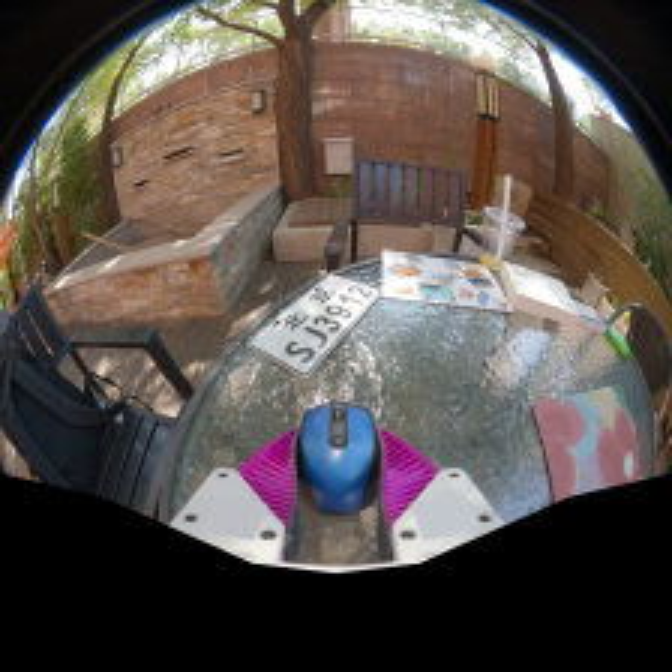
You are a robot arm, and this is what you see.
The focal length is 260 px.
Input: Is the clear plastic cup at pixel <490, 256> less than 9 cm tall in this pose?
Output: no
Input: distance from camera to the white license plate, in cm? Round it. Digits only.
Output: 31
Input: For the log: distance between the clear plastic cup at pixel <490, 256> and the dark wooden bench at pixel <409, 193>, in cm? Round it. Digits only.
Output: 63
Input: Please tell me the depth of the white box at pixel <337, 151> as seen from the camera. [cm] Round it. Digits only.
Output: 236
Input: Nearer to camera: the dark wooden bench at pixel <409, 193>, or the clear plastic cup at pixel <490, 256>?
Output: clear plastic cup
